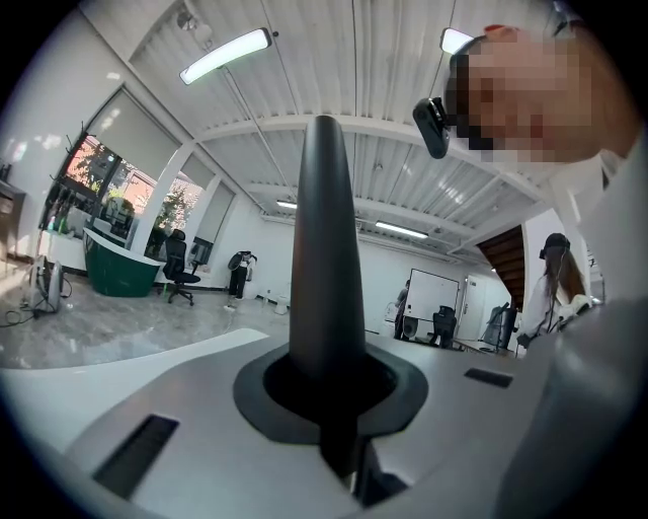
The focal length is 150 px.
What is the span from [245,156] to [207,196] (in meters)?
1.237

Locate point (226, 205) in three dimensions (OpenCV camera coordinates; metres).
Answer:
(-2.578, -1.296, 3.503)

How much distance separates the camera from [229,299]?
3316 millimetres

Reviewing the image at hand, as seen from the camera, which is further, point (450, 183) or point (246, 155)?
point (246, 155)

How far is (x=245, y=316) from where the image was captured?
268.2 centimetres

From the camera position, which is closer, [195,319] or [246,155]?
[195,319]

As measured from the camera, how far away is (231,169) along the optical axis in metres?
2.952

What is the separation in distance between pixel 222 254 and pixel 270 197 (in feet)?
6.751

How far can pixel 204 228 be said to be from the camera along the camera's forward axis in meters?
3.041

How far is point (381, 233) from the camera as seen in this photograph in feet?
14.700

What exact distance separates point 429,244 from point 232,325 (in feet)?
16.801

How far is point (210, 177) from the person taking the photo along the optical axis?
8.933 feet

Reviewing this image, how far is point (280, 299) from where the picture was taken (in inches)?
145.94

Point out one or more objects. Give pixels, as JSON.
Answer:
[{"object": "tapered handle", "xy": [324, 252]}]

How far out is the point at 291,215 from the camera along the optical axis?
478.7 cm

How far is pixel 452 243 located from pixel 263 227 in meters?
5.531

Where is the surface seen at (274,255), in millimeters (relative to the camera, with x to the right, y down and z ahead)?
(-1569, 38, 4677)

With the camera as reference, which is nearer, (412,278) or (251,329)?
(251,329)
